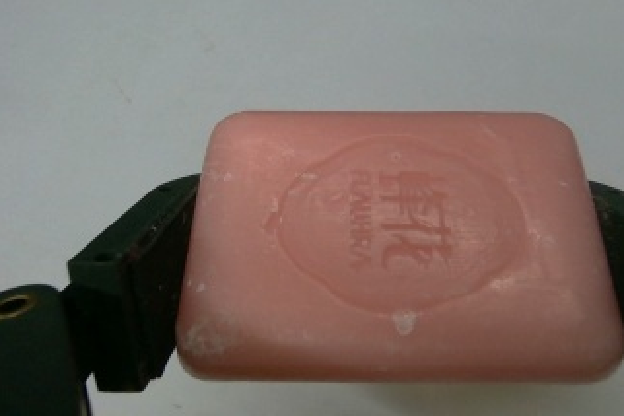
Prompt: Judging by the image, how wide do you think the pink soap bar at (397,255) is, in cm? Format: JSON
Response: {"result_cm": 5.0}

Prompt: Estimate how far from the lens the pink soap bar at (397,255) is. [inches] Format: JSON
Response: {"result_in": 2.9}

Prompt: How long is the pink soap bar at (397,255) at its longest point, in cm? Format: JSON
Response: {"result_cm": 7.5}

